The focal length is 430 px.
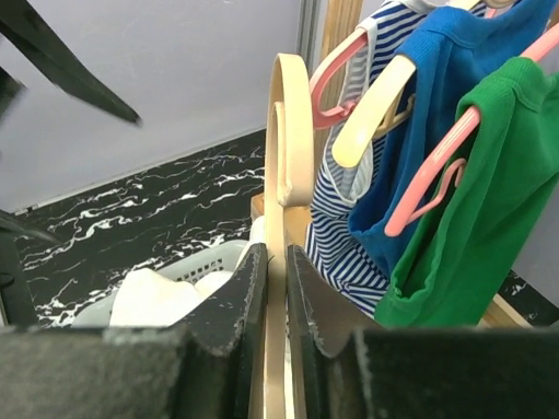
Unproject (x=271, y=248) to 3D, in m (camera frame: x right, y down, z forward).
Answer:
(-0.002, 0.012, 0.138)

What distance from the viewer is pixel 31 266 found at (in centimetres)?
69.4

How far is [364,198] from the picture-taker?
1.386ft

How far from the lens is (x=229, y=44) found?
0.86 meters

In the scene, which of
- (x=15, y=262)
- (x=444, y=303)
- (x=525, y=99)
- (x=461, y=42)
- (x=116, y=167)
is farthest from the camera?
(x=116, y=167)

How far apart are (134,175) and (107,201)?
8.0 cm

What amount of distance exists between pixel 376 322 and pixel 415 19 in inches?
13.30

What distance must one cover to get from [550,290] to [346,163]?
579 mm

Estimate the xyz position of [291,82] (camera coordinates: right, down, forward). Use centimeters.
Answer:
(0.3, -3.1, 10.4)

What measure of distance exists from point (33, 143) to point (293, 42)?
0.57 m

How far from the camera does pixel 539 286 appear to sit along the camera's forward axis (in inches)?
28.24

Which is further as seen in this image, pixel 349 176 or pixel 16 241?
pixel 16 241

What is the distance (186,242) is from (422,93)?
52.7cm

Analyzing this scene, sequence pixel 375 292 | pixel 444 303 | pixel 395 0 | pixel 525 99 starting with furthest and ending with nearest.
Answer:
pixel 375 292
pixel 444 303
pixel 395 0
pixel 525 99

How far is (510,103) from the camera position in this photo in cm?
25.8

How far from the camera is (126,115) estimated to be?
278mm

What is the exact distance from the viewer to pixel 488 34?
0.34 m

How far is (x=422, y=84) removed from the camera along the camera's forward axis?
309 mm

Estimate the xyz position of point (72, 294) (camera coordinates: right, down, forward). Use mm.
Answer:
(-319, 132, 664)

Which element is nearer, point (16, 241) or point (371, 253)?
point (371, 253)

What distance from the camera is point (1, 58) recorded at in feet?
2.14

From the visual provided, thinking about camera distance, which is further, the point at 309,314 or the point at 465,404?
the point at 309,314

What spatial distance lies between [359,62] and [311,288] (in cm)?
30.4
